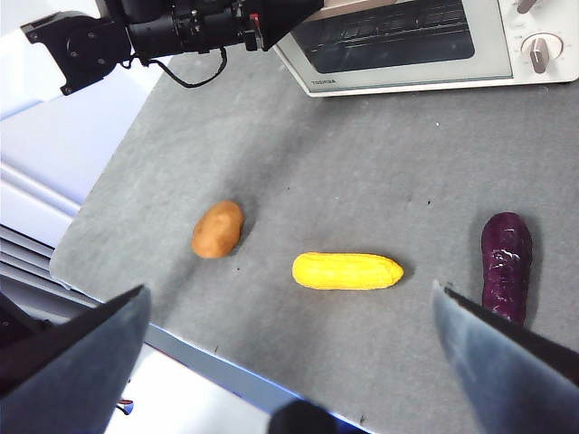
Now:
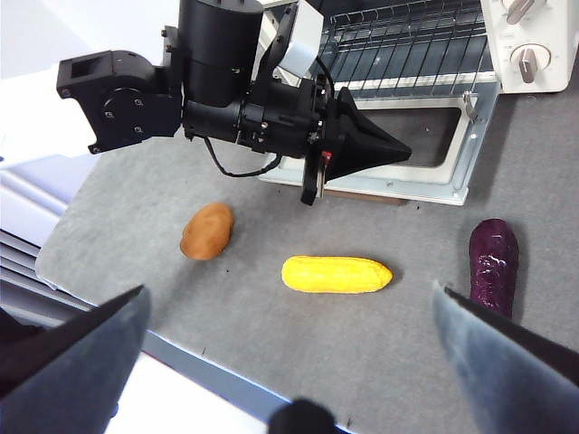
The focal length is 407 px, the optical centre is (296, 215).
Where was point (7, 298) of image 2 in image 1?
[22, 298]
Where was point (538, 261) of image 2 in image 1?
[553, 255]
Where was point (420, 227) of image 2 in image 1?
[431, 222]
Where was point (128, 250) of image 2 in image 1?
[139, 249]
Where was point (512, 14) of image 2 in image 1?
[523, 3]
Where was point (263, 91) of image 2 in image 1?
moved
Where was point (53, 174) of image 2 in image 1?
[66, 175]
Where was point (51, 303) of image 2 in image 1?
[65, 303]
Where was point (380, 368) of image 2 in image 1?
[392, 364]
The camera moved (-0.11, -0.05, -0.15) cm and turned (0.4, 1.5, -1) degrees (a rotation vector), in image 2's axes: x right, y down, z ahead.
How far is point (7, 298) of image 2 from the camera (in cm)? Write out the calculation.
Match in image 1: (22, 298)
Lens distortion: small
Corrected for the turn = (22, 298) rotated by (-0.4, -1.5, 1) degrees = (4, 298)
Shift in x = 4 - 7 = -3 px, too small to triangulate
Depth by eye ≈ 140.1 cm
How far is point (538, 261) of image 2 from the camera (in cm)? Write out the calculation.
Match in image 1: (553, 255)
Lens distortion: small
Corrected for the turn = (553, 255) rotated by (-0.4, -1.5, 1) degrees = (538, 262)
Shift in y = 262 - 261 = 1 px, too small to triangulate
Depth by eye ≈ 39.7 cm
